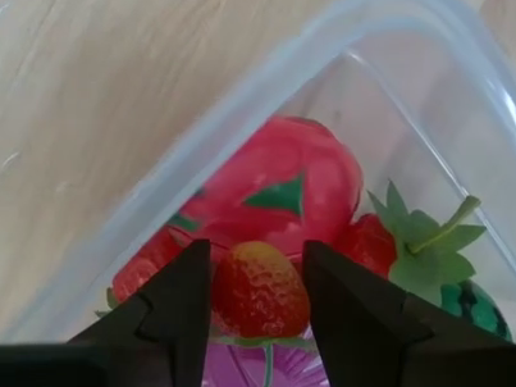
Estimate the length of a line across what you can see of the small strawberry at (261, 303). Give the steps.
True size ≈ 2.4 cm
Endpoints: (261, 241), (261, 337)
Size in the image = 337 - 241 = 96 px
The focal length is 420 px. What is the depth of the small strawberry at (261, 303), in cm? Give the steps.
Depth = focal length * true size / size in the image = 420 * 2.4 / 96 = 10.5 cm
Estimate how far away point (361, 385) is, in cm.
7.2
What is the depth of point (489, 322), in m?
0.14
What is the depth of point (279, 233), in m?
0.12
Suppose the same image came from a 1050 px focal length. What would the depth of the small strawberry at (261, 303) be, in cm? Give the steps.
Depth = focal length * true size / size in the image = 1050 * 2.4 / 96 = 26.2 cm
